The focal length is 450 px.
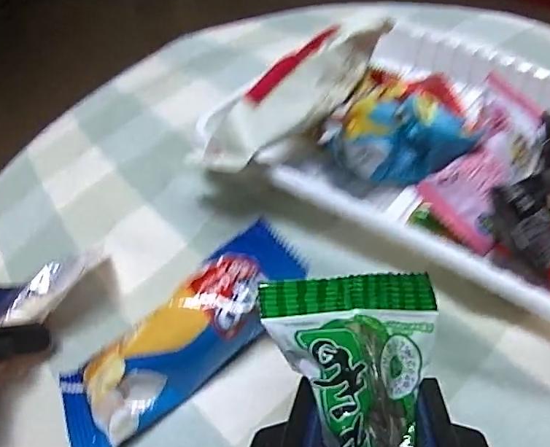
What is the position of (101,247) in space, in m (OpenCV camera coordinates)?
(-0.111, 0.012, 0.270)

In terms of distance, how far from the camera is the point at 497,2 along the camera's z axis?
153.8cm

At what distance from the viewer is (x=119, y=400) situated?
0.176 m

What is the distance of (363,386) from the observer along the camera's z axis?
10.0 centimetres

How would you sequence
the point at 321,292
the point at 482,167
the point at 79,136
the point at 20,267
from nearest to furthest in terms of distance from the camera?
the point at 321,292, the point at 482,167, the point at 20,267, the point at 79,136

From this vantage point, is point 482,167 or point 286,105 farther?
point 286,105

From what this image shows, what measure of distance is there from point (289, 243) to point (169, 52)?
1.062ft

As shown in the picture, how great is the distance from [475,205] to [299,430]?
6.19 inches

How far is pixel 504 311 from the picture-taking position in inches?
6.99

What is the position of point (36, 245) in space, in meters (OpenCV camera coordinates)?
(-0.172, 0.010, 0.288)

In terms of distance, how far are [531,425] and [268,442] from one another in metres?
0.128

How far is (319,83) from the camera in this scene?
263 millimetres

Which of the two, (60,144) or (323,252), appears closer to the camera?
(323,252)

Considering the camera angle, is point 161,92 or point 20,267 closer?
point 20,267

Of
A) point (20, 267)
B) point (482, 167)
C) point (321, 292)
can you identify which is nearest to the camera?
point (321, 292)

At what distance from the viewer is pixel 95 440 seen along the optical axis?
171mm

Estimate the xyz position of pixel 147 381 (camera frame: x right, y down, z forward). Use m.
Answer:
(-0.057, 0.065, 0.178)

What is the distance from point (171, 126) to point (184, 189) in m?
0.083

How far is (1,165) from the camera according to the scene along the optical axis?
1.426 m

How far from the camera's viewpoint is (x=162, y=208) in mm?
281

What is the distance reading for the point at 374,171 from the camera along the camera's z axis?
0.230 meters

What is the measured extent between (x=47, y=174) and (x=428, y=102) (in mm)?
302

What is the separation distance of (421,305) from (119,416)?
141 millimetres
